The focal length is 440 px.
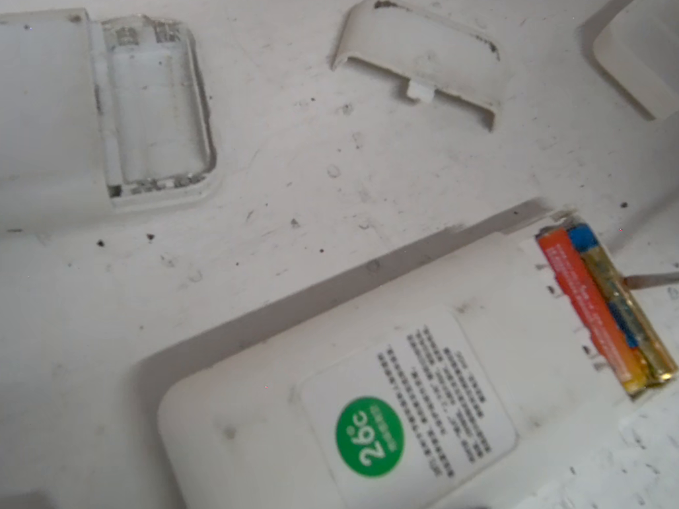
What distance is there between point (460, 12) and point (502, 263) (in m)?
0.093

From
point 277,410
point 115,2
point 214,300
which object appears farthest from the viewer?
point 115,2

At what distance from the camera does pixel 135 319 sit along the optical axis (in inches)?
4.13

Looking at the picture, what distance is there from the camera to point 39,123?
0.098 metres

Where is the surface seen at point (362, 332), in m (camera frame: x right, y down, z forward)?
(0.004, 0.017, 0.102)

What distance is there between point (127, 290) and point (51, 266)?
0.067 feet

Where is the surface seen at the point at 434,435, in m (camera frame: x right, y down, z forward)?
(0.020, 0.037, 0.098)

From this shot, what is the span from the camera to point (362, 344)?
0.331 feet

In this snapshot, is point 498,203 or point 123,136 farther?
point 498,203

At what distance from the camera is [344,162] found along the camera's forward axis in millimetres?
134

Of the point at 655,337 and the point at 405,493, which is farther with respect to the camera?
the point at 655,337

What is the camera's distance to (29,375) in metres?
0.094

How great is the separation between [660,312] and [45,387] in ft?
0.561

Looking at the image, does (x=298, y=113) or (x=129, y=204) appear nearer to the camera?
(x=129, y=204)

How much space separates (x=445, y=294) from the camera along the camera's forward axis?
4.35 inches

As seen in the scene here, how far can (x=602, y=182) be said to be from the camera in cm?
15.7

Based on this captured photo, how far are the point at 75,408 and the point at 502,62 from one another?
15.2 cm

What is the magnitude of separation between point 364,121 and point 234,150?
0.041 meters

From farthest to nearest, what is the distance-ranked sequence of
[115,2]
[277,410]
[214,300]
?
[115,2] → [214,300] → [277,410]

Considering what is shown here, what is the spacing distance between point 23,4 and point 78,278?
0.274 ft

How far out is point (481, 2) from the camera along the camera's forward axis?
170 mm

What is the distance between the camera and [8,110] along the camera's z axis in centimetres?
9.7

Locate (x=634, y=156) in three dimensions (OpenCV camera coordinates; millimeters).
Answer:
(94, -29, 164)
